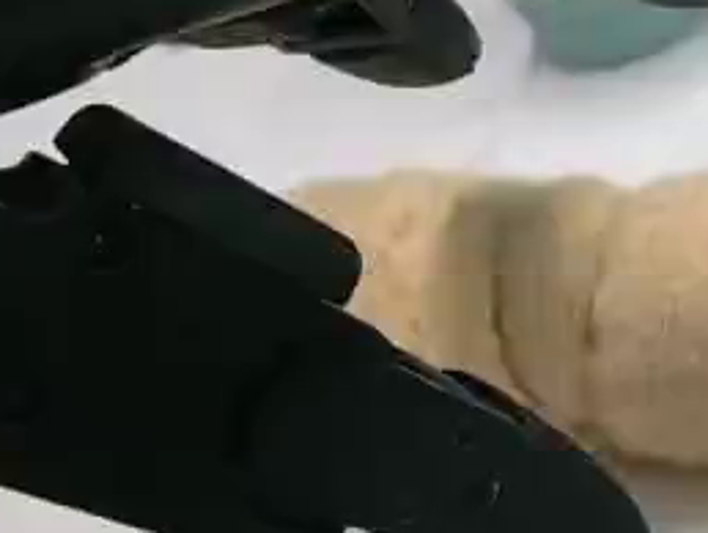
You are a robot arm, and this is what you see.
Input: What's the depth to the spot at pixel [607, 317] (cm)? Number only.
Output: 19.8
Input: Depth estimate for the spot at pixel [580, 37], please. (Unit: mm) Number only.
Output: 372
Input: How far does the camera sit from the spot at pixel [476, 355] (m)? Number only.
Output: 0.212
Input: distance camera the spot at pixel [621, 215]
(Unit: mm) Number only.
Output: 205
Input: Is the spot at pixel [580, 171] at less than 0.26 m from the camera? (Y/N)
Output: N
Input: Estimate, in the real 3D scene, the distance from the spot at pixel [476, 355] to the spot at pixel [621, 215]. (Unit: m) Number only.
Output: 0.039
